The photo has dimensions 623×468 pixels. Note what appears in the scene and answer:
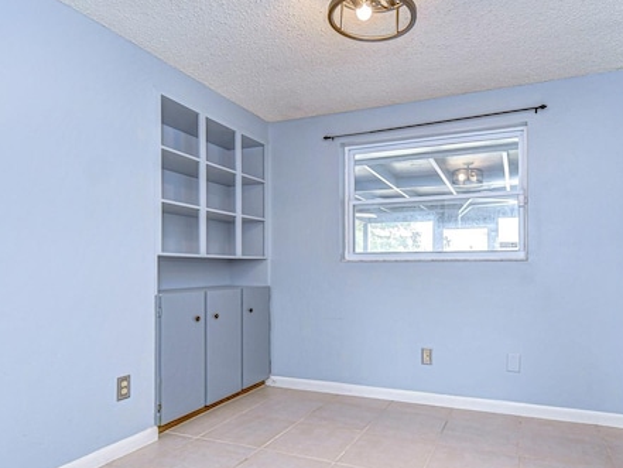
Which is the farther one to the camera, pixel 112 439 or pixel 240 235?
pixel 240 235

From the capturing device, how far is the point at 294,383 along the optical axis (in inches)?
136

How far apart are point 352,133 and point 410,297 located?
1.43m

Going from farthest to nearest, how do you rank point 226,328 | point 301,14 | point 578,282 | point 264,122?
point 264,122, point 226,328, point 578,282, point 301,14

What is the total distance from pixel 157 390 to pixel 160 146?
58.7 inches

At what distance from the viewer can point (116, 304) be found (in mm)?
2293

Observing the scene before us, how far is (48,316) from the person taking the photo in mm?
1983

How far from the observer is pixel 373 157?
134 inches

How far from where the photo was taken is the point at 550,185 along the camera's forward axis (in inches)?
106

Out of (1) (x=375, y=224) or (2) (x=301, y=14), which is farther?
(1) (x=375, y=224)

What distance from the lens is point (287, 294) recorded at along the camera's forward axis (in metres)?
3.57

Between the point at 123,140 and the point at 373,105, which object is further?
the point at 373,105

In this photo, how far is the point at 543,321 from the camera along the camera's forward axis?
8.68 feet

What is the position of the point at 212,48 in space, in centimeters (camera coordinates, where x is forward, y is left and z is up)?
(250, 58, 110)

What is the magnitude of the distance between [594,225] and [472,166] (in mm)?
924

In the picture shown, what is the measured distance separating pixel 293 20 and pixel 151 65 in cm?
98

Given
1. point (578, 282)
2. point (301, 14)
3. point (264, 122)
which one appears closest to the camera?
point (301, 14)

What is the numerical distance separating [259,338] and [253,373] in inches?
11.2

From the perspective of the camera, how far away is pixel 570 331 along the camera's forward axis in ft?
8.41

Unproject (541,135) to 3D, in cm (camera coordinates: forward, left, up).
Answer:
(273, -162, 69)

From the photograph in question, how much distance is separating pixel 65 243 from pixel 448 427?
2424 mm

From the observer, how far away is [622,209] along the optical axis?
2463mm

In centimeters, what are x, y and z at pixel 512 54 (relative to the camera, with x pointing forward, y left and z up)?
(238, -122, 108)
